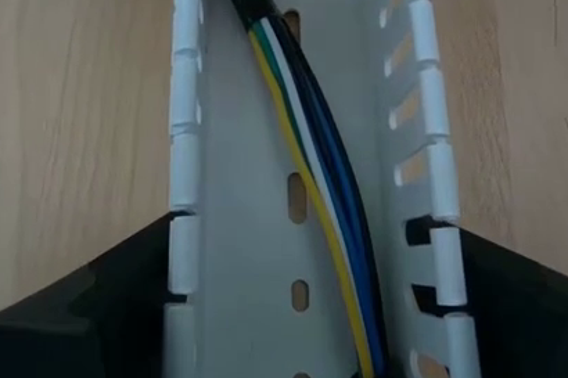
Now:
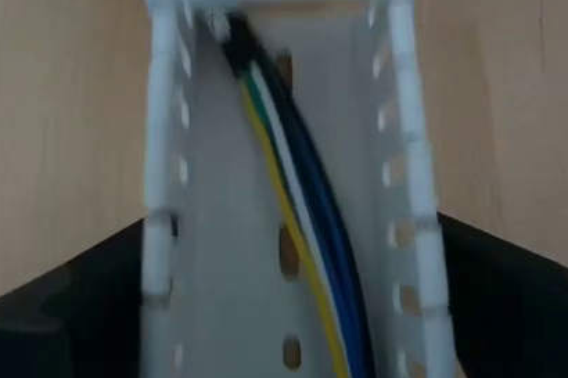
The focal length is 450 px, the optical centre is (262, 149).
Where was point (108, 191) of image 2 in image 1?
[132, 131]
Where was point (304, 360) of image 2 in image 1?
[316, 299]
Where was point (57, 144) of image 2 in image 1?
[84, 85]
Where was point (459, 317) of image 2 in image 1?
on the gripper
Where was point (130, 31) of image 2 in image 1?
out of view
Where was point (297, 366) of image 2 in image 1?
[309, 304]
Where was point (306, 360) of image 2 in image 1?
[319, 299]
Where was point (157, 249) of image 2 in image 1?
on the gripper
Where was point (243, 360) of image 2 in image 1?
[257, 295]
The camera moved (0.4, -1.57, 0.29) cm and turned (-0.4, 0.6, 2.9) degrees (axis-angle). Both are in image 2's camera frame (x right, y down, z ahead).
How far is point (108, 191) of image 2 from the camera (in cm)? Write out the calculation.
Match in image 1: (132, 131)
Lens distortion: small
Without the rotation = (132, 131) rotated by (0.4, -0.6, -2.9) degrees = (126, 135)
Shift in y = 135 - 191 = -56 px
Pixels from centre = 135 - 149 = -14 px
Depth = (focal length * move down - pixels from centre * move ahead) / shift = (450 * (-1.57) - (-14) * 0.29) / (-56) = (-706.5 - (-4.06)) / (-56) = -702.44 / (-56) = 12.5 cm
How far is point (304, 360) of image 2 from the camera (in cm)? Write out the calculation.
Match in image 1: (316, 299)
Lens distortion: small
Without the rotation = (316, 299) rotated by (0.4, -0.6, -2.9) degrees = (319, 293)
Shift in y = 293 - 360 = -67 px
Pixels from centre = 293 - 149 = 144 px
Depth = (focal length * move down - pixels from centre * move ahead) / shift = (450 * (-1.57) - 144 * 0.29) / (-67) = (-706.5 - 41.76) / (-67) = -748.26 / (-67) = 11.2 cm
